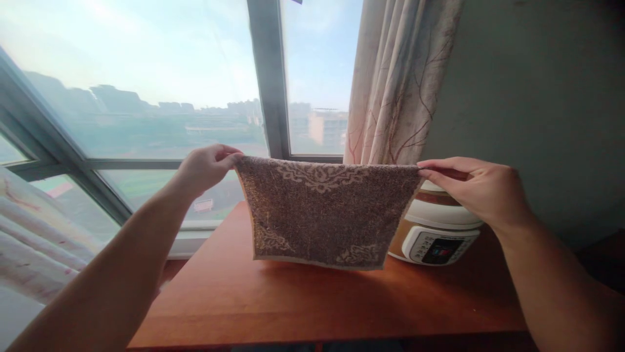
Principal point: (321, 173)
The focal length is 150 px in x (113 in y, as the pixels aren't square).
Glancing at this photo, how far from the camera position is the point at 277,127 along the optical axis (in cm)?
65.1

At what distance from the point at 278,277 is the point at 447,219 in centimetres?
40.8

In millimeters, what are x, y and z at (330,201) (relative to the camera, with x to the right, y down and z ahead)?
(18, 71, 296)

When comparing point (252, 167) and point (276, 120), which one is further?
point (276, 120)

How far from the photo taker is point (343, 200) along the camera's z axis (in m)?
0.290

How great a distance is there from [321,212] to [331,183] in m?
0.091

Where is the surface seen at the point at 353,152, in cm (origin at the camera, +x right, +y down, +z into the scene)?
(14.7, -12.3, 69.2)

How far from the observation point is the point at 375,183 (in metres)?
0.262

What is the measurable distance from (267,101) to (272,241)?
0.630 metres

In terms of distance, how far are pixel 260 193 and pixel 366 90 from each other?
59.3 centimetres

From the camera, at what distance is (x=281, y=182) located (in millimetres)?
291

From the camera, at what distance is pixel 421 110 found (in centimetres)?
50.2

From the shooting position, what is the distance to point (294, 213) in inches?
13.09

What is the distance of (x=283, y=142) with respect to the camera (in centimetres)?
70.2

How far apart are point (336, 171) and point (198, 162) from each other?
19.9 centimetres

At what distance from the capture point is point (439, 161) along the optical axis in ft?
0.703

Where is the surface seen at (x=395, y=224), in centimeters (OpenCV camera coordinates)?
(13.7, 12.6, 28.4)

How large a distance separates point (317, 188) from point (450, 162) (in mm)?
203

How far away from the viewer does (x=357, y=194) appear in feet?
0.912
